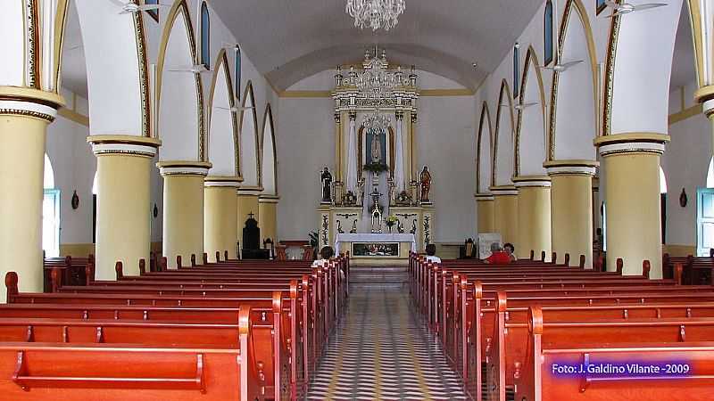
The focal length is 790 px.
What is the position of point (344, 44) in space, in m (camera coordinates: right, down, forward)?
(-0.36, -4.65, 23.41)

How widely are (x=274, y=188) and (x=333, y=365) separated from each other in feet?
56.9

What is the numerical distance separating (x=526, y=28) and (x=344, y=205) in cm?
897

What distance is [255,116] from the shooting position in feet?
72.6

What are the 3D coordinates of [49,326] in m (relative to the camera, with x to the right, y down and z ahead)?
(-1.94, 0.80, 4.96)

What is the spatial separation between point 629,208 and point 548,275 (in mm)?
2377

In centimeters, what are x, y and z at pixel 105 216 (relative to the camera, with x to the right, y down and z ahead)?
(-369, 24, 1159)

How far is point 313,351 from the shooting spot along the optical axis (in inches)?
334

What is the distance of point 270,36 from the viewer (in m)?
20.4

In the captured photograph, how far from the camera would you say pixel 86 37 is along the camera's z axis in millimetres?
11336

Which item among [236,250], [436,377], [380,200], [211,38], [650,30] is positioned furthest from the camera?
[380,200]

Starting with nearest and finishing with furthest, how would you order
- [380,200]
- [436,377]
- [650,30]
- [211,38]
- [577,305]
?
1. [577,305]
2. [436,377]
3. [650,30]
4. [211,38]
5. [380,200]

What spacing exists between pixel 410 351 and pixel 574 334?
4.54 m

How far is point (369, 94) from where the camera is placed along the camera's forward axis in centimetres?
2373

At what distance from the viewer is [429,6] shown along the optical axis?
19125 mm

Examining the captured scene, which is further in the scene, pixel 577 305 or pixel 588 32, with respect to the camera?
pixel 588 32

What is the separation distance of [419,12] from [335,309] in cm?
1018

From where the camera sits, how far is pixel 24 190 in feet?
26.0

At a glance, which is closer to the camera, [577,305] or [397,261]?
[577,305]

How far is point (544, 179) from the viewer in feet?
60.0

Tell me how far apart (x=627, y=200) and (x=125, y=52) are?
302 inches

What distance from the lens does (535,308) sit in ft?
12.6
